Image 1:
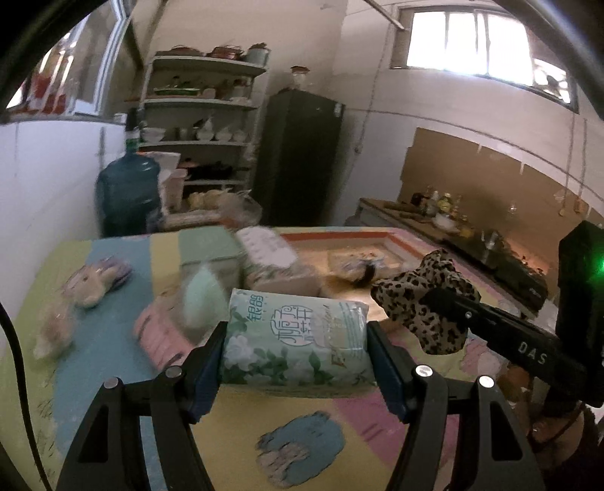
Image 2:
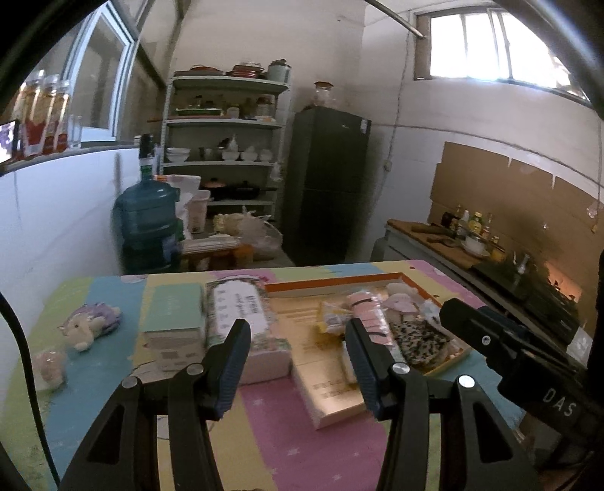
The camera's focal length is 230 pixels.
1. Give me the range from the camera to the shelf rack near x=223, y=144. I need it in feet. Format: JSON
{"result_ft": 5.8}
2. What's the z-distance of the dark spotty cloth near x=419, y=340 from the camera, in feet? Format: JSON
{"result_ft": 0.9}
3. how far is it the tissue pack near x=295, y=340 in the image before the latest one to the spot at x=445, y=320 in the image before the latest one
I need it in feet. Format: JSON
{"result_ft": 0.4}
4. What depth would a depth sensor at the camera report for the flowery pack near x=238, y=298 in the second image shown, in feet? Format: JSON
{"result_ft": 0.9}
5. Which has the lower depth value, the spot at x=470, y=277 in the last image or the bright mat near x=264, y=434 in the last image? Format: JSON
{"result": "bright mat near x=264, y=434 in the last image"}
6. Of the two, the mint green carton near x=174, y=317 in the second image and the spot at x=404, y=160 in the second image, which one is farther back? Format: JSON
{"result": "spot at x=404, y=160 in the second image"}
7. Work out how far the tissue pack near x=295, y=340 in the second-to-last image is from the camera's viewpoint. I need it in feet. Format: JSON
{"result_ft": 0.3}
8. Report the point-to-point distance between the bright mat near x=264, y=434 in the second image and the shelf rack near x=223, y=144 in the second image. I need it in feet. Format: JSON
{"result_ft": 6.9}
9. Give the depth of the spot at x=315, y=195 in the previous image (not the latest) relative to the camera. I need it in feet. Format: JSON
{"result_ft": 7.0}
